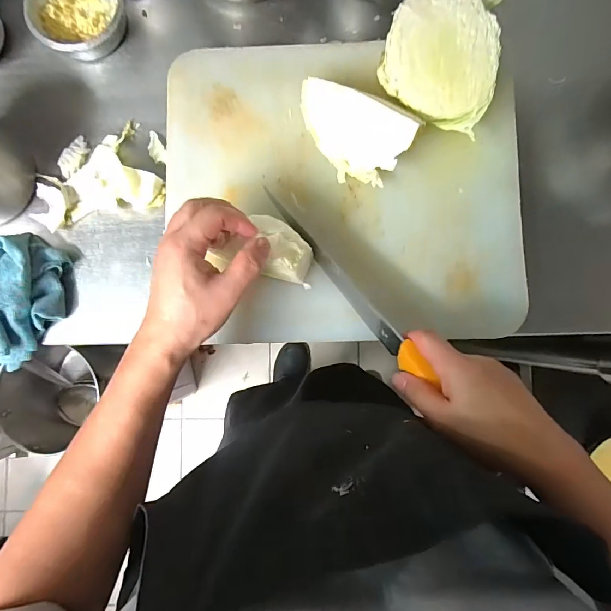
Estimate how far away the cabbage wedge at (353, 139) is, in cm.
39.5
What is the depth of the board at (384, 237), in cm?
42.1
